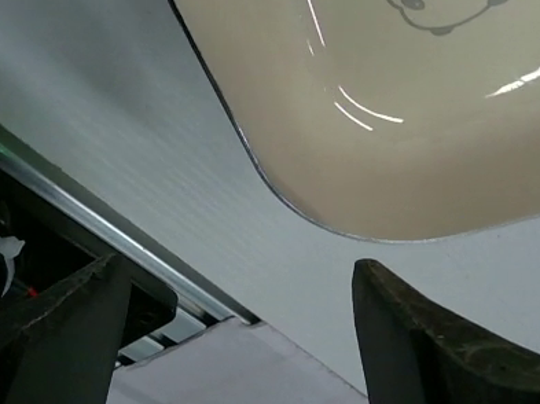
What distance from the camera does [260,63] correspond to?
0.16 meters

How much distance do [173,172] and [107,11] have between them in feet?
0.20

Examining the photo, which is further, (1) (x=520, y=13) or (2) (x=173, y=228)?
(2) (x=173, y=228)

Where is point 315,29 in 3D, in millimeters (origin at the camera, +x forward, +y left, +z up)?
(157, -13, 50)

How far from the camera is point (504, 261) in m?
0.23

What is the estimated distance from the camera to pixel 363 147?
7.35 inches

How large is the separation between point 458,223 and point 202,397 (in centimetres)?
20.2

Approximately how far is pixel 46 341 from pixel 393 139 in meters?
0.13

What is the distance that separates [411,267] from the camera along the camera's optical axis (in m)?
0.23

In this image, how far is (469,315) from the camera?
0.836ft

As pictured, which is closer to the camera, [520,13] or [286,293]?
[520,13]

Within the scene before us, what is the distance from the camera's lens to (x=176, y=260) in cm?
22.9

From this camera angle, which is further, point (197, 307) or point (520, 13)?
point (197, 307)

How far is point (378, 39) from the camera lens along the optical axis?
160mm

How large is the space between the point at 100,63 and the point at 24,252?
9.5 centimetres

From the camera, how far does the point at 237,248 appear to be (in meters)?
0.22

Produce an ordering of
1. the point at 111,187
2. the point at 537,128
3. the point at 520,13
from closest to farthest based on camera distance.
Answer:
the point at 520,13 → the point at 537,128 → the point at 111,187

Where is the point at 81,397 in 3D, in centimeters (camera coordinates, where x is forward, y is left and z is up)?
(11.2, 4.0, -4.1)

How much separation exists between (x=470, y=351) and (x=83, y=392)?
7.8 centimetres

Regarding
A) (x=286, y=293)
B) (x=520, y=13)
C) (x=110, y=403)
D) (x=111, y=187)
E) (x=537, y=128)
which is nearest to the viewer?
(x=520, y=13)

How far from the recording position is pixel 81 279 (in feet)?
0.38

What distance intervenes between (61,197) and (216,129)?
6.9 cm

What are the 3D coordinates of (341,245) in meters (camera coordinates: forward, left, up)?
(0.223, -0.029, -0.018)
